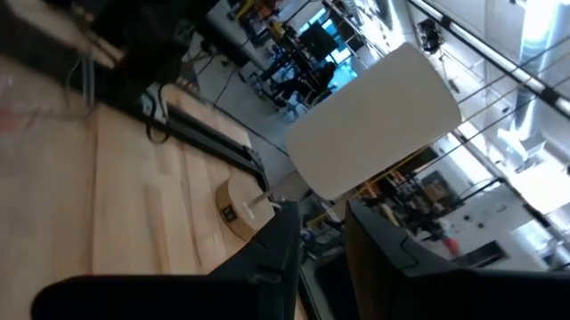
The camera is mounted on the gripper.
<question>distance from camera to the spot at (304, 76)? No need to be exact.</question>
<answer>444 cm</answer>
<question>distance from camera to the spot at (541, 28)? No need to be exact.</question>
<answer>251 cm</answer>
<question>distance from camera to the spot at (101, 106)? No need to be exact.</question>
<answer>44 cm</answer>
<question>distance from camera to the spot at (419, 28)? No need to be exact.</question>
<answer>465 cm</answer>
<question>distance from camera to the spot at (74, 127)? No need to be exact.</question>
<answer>37 cm</answer>
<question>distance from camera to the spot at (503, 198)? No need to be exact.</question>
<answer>386 cm</answer>
